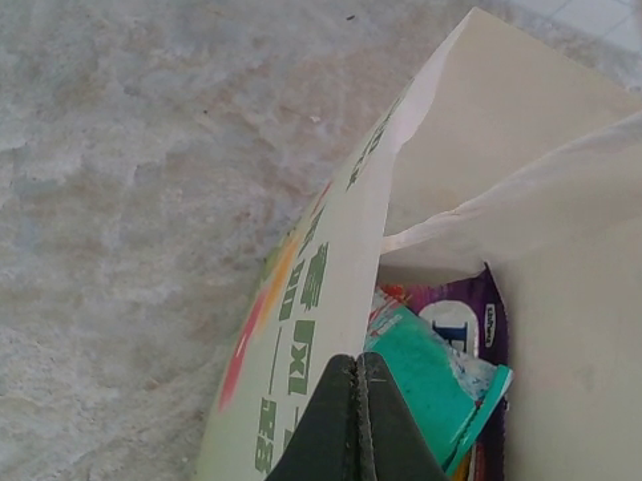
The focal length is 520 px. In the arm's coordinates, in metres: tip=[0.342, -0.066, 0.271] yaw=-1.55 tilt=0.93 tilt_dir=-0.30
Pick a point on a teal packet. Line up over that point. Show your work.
Teal packet: at (437, 392)
Where the gripper would land: (189, 403)
Offset right in the picture ≈ 0.100 m
Offset up in the picture ≈ 0.004 m
Picture right, in the arm's axes = (cos(yaw), sin(yaw)) = (cos(-1.55), sin(-1.55)) = (0.021, -1.000)
Picture up, in the arm's axes = (-sin(yaw), cos(yaw)) = (1.000, 0.021)
Move = offset right · picture right + offset up · picture up = 0.100 · (0.021, -1.000) + 0.004 · (1.000, 0.021) = (0.006, -0.100) m
Goal = tip + move = (0.342, -0.066) + (0.006, -0.100) = (0.348, -0.166) m
Length of the move = √(0.006² + (-0.100)²) = 0.100 m
Lined up before moving (within 0.02 m)? 0.100 ≥ 0.02, so no
